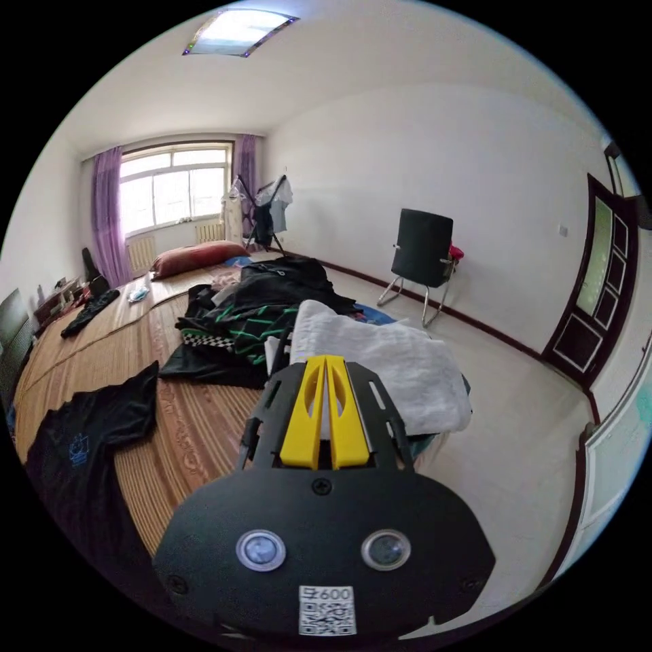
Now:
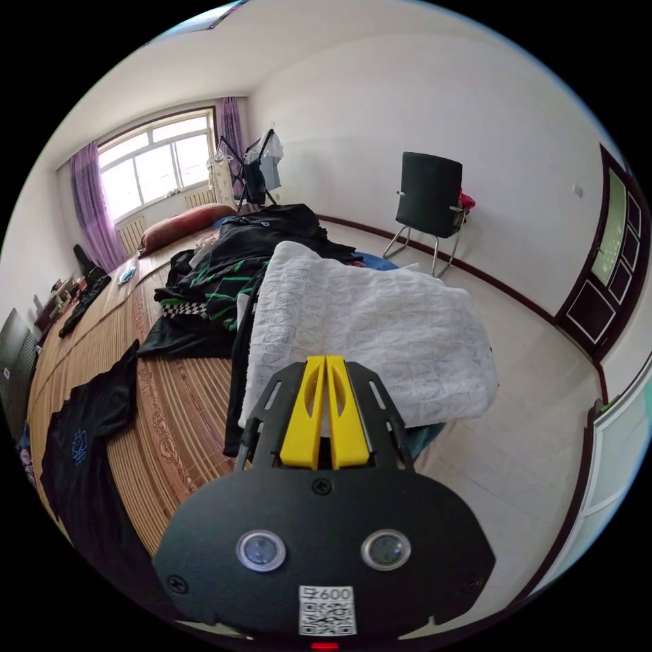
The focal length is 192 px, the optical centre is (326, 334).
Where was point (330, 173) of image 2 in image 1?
[333, 222]
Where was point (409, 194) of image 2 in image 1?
[404, 248]
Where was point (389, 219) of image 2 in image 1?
[384, 269]
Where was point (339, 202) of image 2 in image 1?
[339, 250]
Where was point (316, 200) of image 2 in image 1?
[318, 247]
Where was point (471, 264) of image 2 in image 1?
[459, 310]
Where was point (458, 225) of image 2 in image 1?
[447, 276]
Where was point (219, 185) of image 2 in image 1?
[229, 221]
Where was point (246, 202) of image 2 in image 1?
[253, 241]
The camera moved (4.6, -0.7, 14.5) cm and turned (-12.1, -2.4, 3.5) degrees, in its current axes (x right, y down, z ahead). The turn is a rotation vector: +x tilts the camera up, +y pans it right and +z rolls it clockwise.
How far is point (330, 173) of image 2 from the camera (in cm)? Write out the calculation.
Same point in image 1: (333, 222)
Lens distortion: too large to triangulate
Estimated depth ≈ 279.2 cm
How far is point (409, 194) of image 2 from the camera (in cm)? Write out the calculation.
Same point in image 1: (404, 248)
Lens distortion: too large to triangulate
Estimated depth ≈ 168.6 cm
